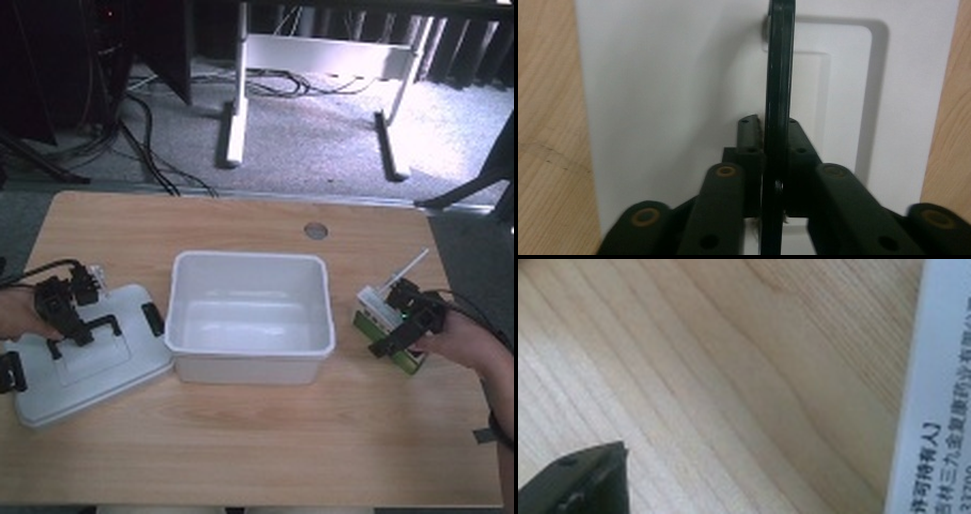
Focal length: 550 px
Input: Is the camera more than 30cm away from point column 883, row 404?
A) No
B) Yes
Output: A
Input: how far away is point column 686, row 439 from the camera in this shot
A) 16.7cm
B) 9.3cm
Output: A
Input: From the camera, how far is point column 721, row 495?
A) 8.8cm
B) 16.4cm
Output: B
